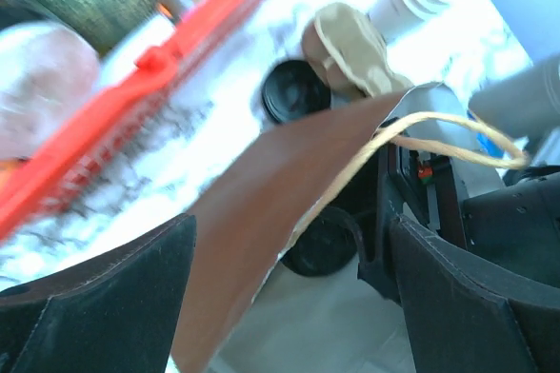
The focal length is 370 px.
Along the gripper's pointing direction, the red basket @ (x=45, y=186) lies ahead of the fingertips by 2.6 cm.
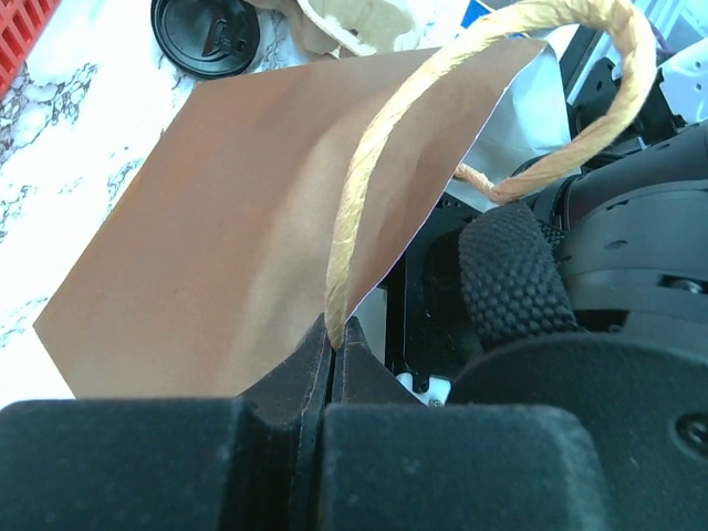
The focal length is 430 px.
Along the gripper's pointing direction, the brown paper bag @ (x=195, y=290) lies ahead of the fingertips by 3.8 cm.
